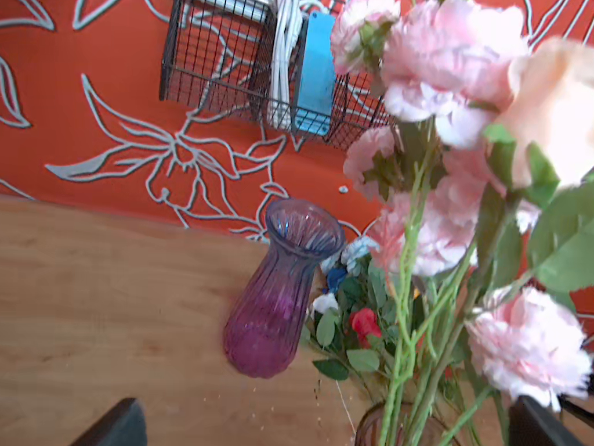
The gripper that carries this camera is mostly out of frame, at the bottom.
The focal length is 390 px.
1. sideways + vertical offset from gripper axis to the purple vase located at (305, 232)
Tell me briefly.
You'd move 0.7 in to the left and 6.7 in down.
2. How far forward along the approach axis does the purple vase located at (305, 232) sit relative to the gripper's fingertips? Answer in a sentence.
For the fingertips to be even with the purple vase located at (305, 232), the arm must advance 13.9 in.
